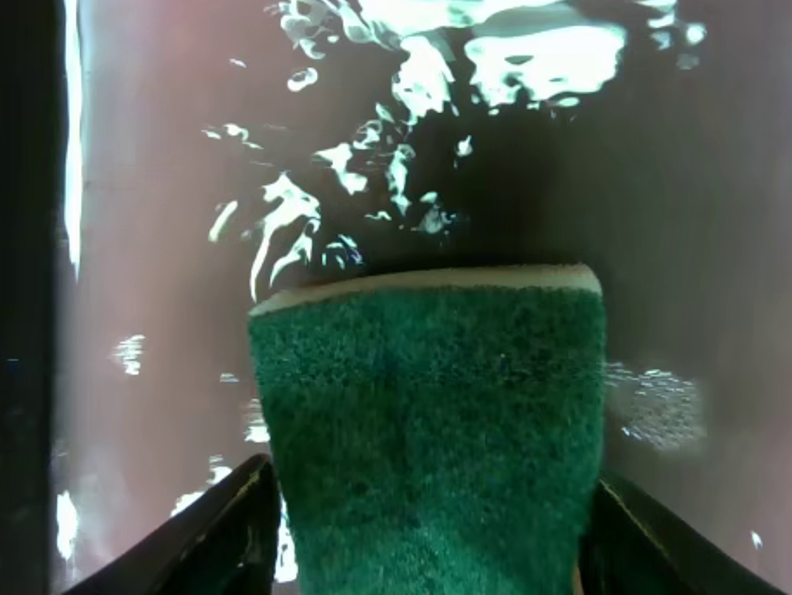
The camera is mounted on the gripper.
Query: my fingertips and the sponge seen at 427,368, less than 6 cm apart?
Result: Yes.
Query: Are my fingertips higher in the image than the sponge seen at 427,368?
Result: No.
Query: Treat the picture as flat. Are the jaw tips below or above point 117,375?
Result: Below.
